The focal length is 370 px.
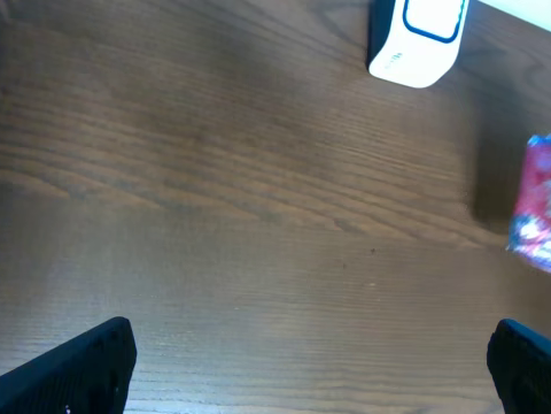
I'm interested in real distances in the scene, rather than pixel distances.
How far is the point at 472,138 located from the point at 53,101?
0.460 meters

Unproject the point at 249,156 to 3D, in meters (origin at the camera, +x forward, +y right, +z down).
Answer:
(0.372, -0.024, -0.049)

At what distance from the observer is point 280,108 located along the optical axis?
1.277 feet

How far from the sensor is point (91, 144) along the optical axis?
334mm

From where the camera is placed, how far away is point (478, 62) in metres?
0.483

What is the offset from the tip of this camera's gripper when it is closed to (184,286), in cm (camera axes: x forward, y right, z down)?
(24.3, -8.8, 3.7)

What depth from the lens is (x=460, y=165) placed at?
448 millimetres

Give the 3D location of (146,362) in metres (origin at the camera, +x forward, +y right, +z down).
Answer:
(0.321, -0.107, 0.130)

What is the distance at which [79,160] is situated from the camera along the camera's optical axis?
0.330 metres

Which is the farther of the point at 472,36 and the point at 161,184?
the point at 472,36

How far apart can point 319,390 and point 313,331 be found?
5.6cm

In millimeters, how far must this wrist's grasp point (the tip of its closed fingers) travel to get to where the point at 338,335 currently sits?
298

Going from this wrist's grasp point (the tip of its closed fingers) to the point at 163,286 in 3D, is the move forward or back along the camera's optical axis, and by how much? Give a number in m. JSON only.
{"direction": "forward", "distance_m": 0.238}

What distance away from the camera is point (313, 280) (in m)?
0.372

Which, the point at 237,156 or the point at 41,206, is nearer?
the point at 41,206

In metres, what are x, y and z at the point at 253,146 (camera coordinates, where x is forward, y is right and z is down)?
(0.375, -0.021, -0.060)

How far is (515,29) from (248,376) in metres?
0.588

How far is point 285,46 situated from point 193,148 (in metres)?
0.153

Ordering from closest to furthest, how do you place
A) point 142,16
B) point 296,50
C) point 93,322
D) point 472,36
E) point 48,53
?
point 93,322 → point 48,53 → point 142,16 → point 296,50 → point 472,36

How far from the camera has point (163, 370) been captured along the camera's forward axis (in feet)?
1.061

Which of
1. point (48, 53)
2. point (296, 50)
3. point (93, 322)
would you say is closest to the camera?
point (93, 322)

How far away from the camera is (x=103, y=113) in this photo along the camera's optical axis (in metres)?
0.341

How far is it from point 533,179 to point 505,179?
117mm

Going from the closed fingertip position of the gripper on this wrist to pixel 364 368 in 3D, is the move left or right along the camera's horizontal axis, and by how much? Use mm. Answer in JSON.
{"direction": "right", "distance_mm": 84}

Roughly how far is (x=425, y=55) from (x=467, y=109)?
0.405ft

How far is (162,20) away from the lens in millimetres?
368
